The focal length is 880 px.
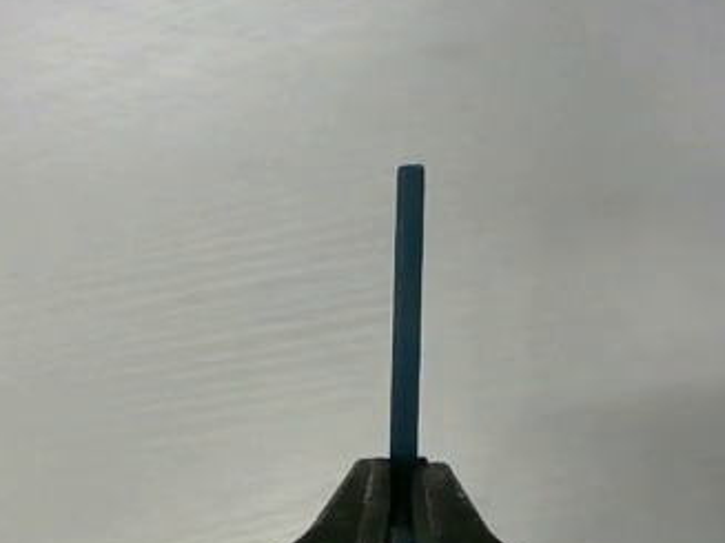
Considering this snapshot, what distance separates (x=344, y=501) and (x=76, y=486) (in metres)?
0.164

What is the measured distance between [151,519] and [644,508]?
5.46 inches

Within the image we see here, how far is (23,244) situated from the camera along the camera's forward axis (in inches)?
9.73

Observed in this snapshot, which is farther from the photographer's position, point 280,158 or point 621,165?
point 280,158

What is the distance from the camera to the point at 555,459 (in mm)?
219

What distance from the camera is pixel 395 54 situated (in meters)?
0.214

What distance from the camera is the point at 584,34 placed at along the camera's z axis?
0.665ft

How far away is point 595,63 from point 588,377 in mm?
75

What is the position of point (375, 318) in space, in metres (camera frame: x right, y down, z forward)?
(0.004, 0.012, 0.225)

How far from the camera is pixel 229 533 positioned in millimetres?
246

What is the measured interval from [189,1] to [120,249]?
67mm

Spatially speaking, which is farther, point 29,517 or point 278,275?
point 29,517

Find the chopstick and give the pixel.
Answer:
[409,315]

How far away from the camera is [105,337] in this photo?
24.5 cm

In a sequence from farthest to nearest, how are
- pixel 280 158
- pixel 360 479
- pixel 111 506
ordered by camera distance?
pixel 111 506 > pixel 280 158 > pixel 360 479

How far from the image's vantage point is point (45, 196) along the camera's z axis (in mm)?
243

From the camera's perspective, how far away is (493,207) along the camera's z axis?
21.4cm

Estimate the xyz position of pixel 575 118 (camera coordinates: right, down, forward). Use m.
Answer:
(0.050, -0.035, 0.206)
